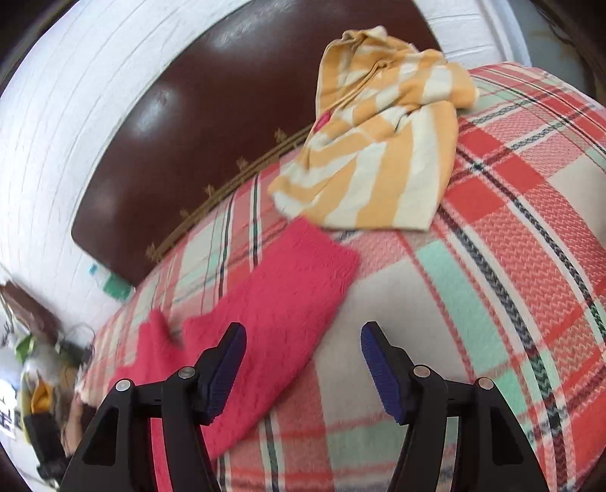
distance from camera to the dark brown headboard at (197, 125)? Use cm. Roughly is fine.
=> About 26 centimetres
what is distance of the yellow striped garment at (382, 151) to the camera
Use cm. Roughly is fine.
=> About 16 centimetres
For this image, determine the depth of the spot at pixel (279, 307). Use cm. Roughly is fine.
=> About 14 centimetres
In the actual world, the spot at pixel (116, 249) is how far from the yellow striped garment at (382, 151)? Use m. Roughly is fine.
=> About 0.53 metres
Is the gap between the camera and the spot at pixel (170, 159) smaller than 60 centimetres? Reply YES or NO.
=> YES
